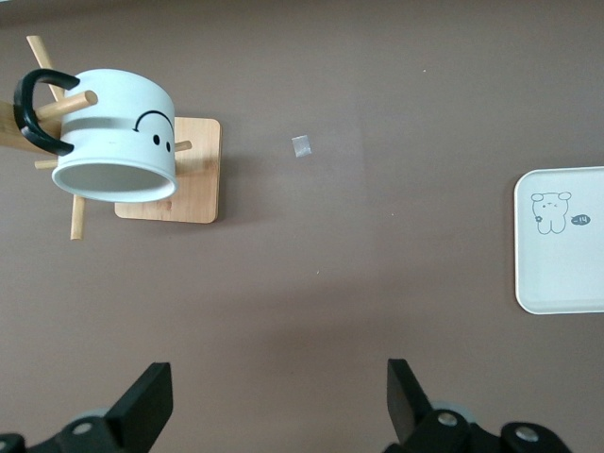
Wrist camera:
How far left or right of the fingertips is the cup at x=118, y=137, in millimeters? I'd say 131 mm left.
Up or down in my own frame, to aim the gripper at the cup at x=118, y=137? Move up.
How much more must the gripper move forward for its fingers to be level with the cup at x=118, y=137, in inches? It's 4.8 in.
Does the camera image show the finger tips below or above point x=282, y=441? In the camera image, the finger tips are above point x=282, y=441.
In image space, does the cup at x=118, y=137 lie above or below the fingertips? The cup at x=118, y=137 appears above the fingertips in the image.
